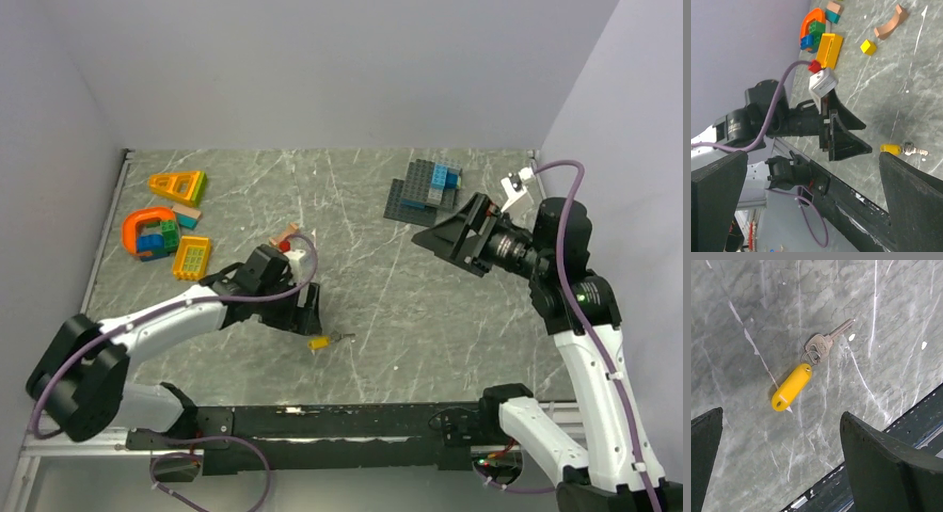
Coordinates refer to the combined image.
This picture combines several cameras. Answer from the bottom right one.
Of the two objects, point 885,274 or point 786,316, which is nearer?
point 786,316

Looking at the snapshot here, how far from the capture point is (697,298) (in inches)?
5.67

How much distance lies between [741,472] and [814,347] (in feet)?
0.439

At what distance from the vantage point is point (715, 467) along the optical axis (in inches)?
7.58

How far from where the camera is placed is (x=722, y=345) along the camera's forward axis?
0.162 meters

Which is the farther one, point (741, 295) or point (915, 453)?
point (741, 295)

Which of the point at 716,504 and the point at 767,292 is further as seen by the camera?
the point at 716,504

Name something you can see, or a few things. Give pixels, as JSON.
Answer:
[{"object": "keyring", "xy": [811, 356]}]

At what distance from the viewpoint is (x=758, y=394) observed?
19.1 centimetres

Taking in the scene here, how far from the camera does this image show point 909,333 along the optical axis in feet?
0.853

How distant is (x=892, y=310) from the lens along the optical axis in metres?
0.237

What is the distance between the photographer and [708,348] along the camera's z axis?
0.518 ft

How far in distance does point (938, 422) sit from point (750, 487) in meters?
0.280

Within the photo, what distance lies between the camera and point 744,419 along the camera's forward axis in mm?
192

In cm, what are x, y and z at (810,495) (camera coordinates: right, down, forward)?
(-0.8, 12.8, 26.8)

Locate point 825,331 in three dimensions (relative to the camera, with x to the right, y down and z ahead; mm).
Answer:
(7, -48, 204)

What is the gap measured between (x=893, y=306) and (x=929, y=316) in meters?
0.058

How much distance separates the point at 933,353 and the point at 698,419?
0.908 feet
